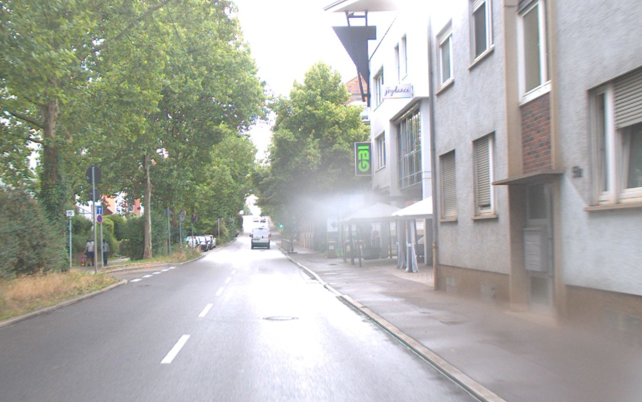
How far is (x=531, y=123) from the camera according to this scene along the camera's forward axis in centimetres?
1428

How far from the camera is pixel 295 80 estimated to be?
210 feet

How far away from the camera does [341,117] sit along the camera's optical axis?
61652 millimetres

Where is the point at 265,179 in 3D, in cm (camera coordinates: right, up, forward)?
(-442, 163, 6396)

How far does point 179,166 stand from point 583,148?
45.3 meters

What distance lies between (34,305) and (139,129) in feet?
58.5

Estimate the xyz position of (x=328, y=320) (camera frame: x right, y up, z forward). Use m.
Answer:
(0.13, -2.05, 14.38)

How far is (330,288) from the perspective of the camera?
911 inches

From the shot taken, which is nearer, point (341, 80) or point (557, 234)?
point (557, 234)

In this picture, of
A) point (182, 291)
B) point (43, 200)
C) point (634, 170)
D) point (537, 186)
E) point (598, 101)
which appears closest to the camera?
point (634, 170)

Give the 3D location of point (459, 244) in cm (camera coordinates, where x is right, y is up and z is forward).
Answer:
(325, -97, 1897)

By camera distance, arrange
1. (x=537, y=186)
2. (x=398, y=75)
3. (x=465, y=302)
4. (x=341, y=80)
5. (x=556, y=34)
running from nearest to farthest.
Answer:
(x=556, y=34), (x=537, y=186), (x=465, y=302), (x=398, y=75), (x=341, y=80)

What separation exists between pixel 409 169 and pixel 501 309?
22.0m

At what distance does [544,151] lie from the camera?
44.4ft

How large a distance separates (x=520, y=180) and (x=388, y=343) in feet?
14.7

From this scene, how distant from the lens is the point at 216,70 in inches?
1758

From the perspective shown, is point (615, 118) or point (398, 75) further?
point (398, 75)

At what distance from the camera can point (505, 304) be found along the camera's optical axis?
15.5m

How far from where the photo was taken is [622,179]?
10.7 meters

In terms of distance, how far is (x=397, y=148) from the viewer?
3965cm

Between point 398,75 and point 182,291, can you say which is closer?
point 182,291

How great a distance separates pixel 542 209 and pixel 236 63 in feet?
106

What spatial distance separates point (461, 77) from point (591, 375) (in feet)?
36.9
